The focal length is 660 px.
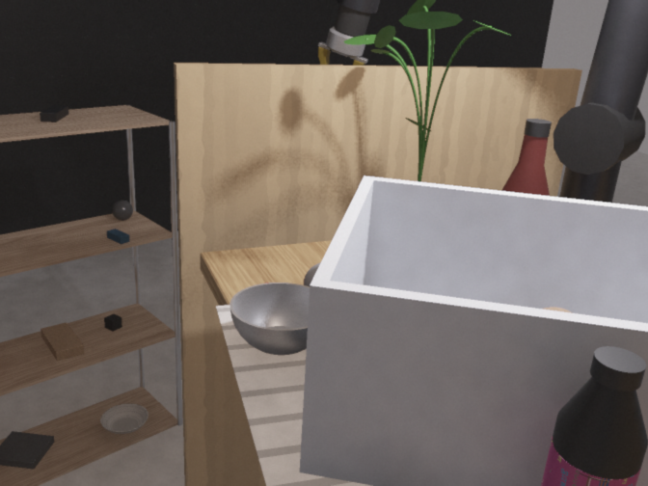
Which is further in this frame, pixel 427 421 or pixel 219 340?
pixel 219 340

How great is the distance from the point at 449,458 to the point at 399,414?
0.176ft

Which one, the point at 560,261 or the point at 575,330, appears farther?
the point at 560,261

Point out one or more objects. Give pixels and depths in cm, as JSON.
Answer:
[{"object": "bowl", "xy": [273, 313], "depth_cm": 75.5}, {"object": "bottle", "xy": [601, 426], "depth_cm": 39.9}]

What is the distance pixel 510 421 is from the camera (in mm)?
484

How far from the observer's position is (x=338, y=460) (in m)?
0.526

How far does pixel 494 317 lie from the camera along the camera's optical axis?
45.7 cm

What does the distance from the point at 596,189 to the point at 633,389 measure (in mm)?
576

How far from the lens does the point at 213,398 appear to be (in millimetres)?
1174

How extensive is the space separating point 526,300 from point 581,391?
1.135 feet

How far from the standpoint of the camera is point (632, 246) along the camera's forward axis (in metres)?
0.708

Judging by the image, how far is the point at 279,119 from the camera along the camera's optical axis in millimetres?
1026

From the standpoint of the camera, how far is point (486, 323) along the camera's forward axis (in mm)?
459

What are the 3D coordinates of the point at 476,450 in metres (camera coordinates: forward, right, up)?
(0.498, 0.116, -0.158)

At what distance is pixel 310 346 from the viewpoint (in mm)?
493

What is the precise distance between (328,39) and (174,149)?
0.662m

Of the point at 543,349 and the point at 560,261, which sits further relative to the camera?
the point at 560,261

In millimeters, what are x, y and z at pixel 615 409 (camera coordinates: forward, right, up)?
(397, 177, -101)
